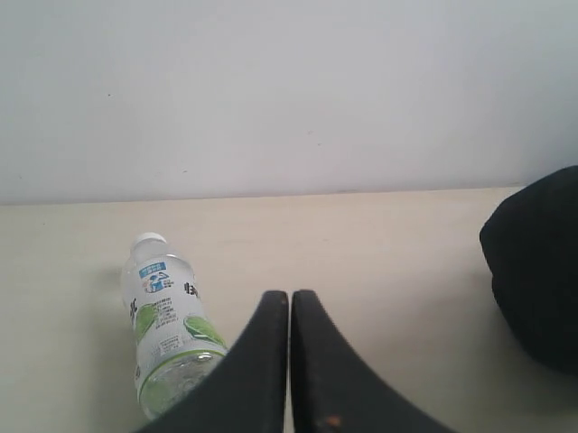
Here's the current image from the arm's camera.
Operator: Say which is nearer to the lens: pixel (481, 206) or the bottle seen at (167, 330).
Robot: The bottle seen at (167, 330)
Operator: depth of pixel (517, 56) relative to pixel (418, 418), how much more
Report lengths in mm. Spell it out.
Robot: Five hundred forty-seven millimetres
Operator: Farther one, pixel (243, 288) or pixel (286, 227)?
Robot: Pixel (286, 227)
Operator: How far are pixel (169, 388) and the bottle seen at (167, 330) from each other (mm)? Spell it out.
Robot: Forty-seven millimetres
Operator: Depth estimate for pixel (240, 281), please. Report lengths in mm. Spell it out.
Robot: Four hundred eighty-five millimetres
